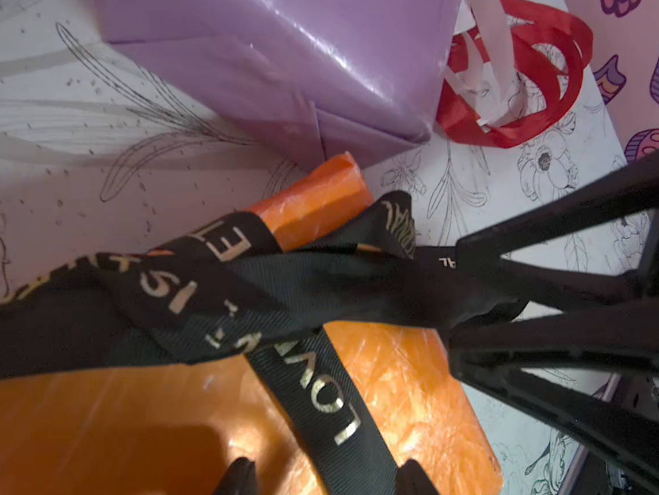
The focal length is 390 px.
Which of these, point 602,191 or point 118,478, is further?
point 602,191

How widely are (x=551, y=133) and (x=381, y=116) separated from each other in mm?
294

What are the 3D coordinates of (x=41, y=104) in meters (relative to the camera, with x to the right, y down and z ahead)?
(-0.117, -0.054, 0.159)

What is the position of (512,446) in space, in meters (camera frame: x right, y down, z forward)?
(0.133, 0.136, 0.278)

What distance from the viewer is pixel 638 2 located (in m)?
0.427

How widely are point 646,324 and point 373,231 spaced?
7.2cm

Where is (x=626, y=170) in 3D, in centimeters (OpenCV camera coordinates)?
(9.3, -2.2, 12.2)

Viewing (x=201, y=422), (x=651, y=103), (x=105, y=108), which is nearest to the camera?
(x=201, y=422)

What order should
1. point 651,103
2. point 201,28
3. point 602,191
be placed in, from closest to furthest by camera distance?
point 602,191 < point 201,28 < point 651,103

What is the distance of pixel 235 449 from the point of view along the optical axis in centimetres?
10.0

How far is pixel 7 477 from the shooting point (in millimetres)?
77

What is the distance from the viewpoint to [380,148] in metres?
0.177

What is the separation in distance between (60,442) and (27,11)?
0.167 meters

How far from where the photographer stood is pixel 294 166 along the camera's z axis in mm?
218

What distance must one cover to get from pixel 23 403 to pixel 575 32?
493 millimetres

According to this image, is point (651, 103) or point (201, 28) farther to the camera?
point (651, 103)

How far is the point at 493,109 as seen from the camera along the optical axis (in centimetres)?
32.8

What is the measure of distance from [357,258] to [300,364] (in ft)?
0.117

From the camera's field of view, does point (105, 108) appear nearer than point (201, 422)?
No

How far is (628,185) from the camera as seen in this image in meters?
0.117

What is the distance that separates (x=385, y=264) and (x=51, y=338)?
0.092m

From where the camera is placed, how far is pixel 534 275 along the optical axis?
14.2 centimetres

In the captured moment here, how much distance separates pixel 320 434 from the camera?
0.111m
